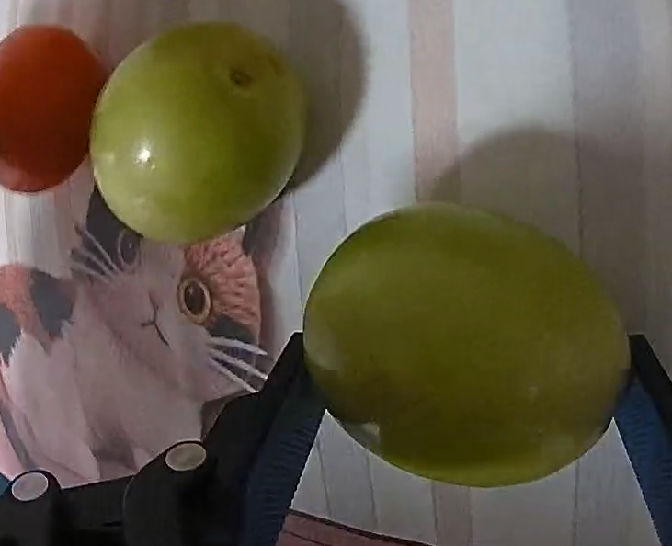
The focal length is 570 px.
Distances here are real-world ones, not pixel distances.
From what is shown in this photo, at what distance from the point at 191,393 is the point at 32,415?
15.9 centimetres

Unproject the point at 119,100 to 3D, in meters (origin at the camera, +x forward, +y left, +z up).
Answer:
(0.120, 0.051, 0.037)

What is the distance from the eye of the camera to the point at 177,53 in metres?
0.117

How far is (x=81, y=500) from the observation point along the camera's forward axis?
7.7 centimetres

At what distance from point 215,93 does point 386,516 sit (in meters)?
0.125

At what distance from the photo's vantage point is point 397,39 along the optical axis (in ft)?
0.432

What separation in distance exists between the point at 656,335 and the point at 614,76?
5.9 cm

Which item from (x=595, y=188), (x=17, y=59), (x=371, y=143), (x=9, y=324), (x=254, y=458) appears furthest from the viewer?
(x=9, y=324)

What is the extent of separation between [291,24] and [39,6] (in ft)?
0.547

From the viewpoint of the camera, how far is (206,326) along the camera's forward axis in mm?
185

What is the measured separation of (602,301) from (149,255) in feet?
0.509

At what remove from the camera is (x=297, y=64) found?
0.489 feet

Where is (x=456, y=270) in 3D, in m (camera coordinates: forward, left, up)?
(0.087, -0.019, 0.000)

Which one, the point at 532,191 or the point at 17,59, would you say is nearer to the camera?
the point at 532,191

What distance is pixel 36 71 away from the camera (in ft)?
0.543

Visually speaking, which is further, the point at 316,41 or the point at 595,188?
the point at 316,41

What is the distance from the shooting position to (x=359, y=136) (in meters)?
0.142

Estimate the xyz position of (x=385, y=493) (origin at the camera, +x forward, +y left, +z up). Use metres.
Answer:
(0.159, -0.012, -0.065)

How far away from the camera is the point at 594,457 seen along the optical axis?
123 millimetres

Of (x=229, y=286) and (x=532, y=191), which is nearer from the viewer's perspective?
(x=532, y=191)

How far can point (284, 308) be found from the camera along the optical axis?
0.542ft

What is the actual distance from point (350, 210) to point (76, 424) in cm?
19.6

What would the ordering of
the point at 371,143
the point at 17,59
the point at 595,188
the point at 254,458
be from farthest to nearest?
the point at 17,59 > the point at 371,143 > the point at 595,188 > the point at 254,458
